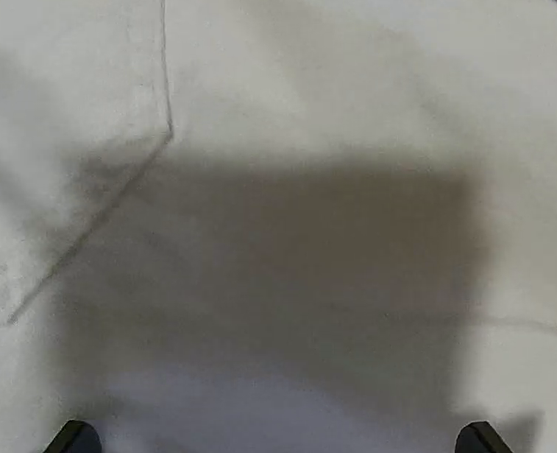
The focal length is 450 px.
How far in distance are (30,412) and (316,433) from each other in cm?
8.4

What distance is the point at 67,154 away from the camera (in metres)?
0.120

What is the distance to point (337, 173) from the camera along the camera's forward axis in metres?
0.135

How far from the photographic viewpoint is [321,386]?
123 mm

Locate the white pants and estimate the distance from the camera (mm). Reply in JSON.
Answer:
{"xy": [272, 127], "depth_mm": 133}

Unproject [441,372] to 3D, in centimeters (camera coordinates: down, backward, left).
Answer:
(4.6, -13.2, -5.3)

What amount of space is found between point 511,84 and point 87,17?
0.156m

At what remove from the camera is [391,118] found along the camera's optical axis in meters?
0.143

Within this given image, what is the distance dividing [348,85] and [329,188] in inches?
1.48

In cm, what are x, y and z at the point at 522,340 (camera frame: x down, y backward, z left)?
(3.8, -14.0, -8.9)

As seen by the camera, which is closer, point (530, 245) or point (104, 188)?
point (104, 188)

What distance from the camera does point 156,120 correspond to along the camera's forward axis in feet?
0.411

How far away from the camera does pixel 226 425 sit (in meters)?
0.114

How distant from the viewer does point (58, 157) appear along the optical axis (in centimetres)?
11.9

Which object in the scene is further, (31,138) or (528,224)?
(528,224)

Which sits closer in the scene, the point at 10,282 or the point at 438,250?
the point at 10,282

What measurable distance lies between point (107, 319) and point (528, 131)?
162 mm

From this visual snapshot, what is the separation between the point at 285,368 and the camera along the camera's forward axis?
0.121m
